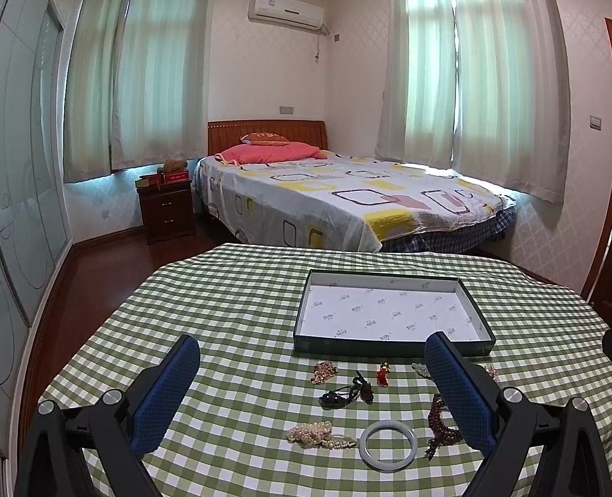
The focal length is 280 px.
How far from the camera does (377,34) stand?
2.075m

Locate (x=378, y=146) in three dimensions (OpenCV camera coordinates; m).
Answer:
(0.652, -0.937, 2.371)

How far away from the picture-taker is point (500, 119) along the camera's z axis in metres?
1.381

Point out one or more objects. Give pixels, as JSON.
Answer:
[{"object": "pearl strand", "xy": [319, 436]}]

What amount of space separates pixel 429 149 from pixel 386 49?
3.710 feet

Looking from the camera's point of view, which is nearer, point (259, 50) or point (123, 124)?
point (123, 124)

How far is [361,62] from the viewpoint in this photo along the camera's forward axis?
2.360 meters

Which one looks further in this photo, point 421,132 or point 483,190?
point 421,132

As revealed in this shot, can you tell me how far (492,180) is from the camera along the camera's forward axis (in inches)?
61.35

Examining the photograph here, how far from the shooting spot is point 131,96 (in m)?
1.764

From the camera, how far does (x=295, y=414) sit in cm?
30.4

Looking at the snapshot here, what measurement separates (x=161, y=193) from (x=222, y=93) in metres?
1.153

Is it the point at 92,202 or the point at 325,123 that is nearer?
the point at 92,202

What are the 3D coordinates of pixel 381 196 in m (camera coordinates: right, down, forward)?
(0.306, -0.214, 1.097)

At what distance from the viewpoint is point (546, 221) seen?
1342 mm

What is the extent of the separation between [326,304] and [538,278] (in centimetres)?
184.1

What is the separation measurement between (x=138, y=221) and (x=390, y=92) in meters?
2.532

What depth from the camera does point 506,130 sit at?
1.363 metres
